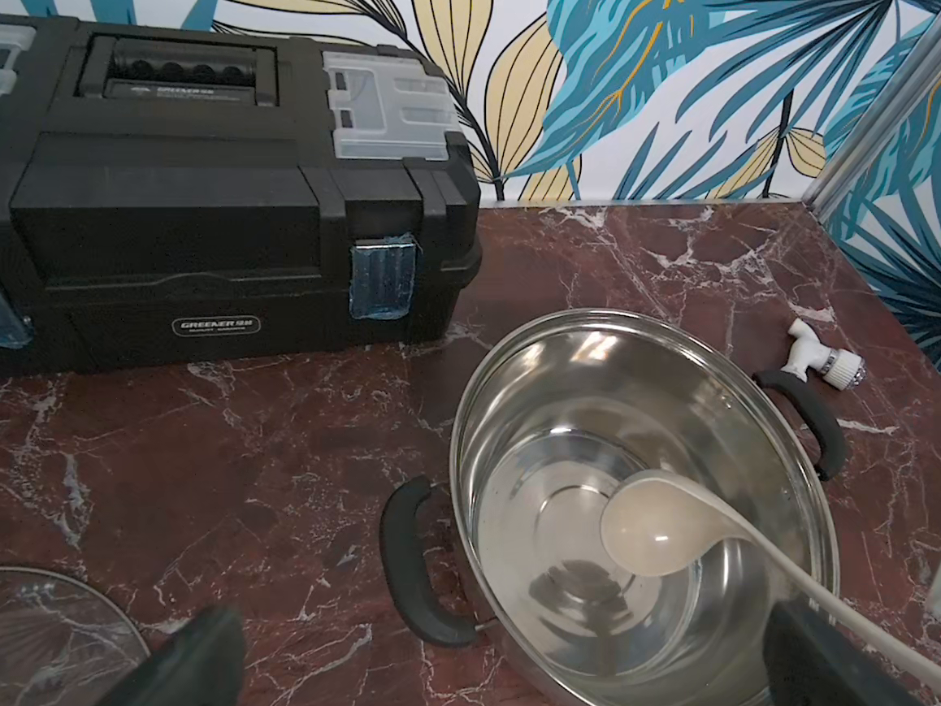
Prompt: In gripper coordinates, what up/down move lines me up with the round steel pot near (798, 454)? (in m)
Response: down 0.174 metres

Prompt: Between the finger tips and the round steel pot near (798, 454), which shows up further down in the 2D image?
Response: the finger tips

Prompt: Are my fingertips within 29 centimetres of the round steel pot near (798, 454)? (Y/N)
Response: N

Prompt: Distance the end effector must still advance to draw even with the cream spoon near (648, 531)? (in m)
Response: approximately 0.208 metres

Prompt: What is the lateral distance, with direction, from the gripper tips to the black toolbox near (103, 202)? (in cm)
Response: left 23.6 centimetres

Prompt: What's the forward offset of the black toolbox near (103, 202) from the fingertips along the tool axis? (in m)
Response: approximately 0.253 metres

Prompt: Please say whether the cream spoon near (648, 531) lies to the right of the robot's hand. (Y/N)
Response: Y

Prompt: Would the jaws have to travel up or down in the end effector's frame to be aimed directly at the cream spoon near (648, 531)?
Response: down

